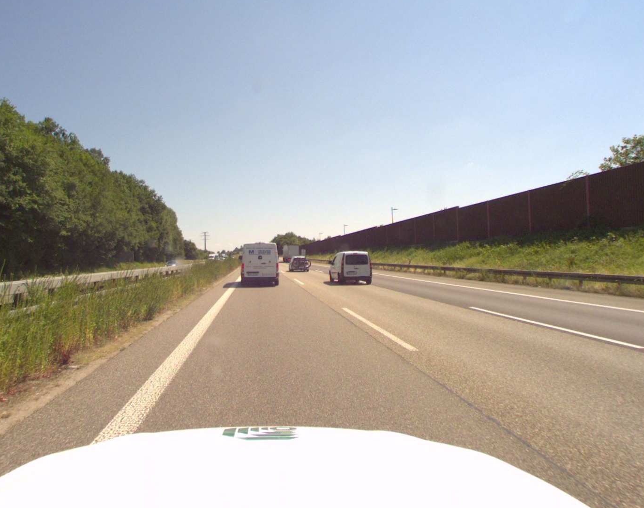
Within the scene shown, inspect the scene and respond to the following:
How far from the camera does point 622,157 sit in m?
50.8

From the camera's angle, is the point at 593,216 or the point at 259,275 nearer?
the point at 259,275

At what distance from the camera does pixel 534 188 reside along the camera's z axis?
122ft

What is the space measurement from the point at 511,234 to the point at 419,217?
20.2 meters

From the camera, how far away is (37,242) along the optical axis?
1944 inches

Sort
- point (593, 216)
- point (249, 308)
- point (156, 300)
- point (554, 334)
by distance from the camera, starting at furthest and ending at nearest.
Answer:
point (593, 216)
point (249, 308)
point (156, 300)
point (554, 334)

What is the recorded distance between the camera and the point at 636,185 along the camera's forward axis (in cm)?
2829

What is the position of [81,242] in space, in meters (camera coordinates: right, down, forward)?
(-33.06, -1.46, 57.71)

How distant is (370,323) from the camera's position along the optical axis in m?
10.6

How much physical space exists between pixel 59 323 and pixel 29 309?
0.60 metres

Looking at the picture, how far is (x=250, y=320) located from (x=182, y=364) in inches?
179

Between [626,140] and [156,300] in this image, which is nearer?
[156,300]

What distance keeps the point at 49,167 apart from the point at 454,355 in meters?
50.5

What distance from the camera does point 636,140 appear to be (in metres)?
49.0

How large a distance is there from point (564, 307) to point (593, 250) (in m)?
15.4

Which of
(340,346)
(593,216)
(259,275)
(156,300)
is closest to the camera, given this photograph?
(340,346)

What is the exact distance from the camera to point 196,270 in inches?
874

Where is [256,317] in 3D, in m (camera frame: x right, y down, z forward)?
(-1.72, 1.59, 11.31)

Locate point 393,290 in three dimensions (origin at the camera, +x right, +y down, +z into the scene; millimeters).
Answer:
(2892, 1577, 20352)

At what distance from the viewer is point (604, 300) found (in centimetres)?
1647

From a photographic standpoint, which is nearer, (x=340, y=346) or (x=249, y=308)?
(x=340, y=346)

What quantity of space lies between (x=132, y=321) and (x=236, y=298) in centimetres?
703

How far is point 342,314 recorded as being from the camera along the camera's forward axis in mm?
12033
